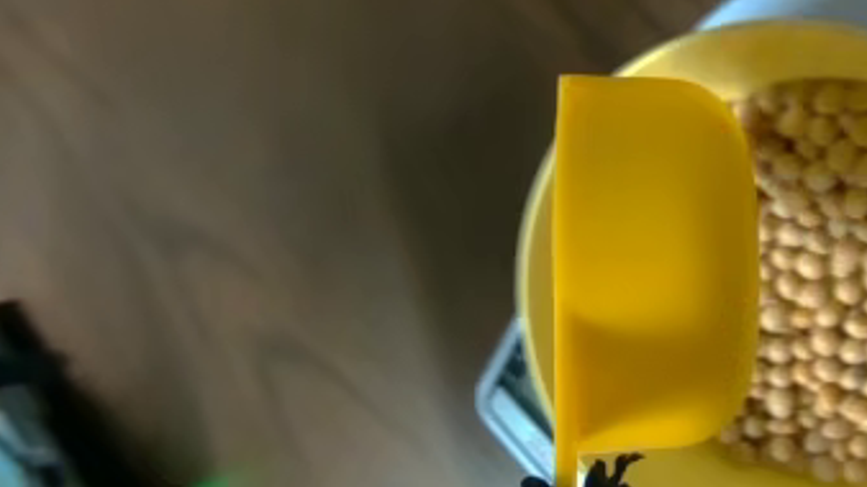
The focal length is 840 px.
Q: From the camera's own point of view, is the yellow spoon at pixel (650, 178) toward its left or right?
A: right
Q: If a grasp were aimed at the exact centre of this view, on which side of the gripper would the yellow spoon at pixel (650, 178) be, right or left?
A: right
